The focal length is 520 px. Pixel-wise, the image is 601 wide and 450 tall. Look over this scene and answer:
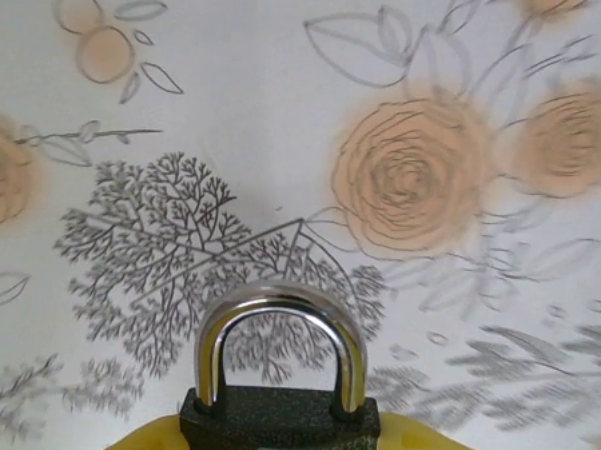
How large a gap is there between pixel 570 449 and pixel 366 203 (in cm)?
10.6

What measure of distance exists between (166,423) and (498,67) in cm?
10.9

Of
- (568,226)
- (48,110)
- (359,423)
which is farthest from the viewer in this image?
(568,226)

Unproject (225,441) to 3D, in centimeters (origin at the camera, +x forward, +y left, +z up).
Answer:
(7.8, 1.2, -3.4)

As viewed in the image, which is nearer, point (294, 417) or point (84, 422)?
point (294, 417)

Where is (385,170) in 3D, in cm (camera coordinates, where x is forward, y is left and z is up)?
(13.2, -2.1, 1.3)

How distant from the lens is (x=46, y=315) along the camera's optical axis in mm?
132

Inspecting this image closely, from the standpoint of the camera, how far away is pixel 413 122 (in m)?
0.129

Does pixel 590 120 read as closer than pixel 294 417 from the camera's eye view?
No

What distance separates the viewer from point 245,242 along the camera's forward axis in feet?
0.435

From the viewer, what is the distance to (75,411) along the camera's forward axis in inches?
5.52

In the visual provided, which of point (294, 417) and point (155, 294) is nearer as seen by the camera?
point (294, 417)

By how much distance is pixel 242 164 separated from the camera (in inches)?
5.01

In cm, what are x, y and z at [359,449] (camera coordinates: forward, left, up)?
(7.9, -0.9, -3.5)

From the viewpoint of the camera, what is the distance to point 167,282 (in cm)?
13.3

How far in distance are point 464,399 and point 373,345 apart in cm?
3.4

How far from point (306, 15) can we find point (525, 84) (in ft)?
0.182

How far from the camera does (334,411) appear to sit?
0.085m

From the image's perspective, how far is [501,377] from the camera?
152 mm

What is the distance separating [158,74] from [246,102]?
2.1 centimetres

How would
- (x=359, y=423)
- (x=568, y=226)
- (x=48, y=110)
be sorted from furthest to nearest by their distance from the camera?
(x=568, y=226), (x=48, y=110), (x=359, y=423)

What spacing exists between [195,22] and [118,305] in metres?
0.072

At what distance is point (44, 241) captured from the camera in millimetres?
127
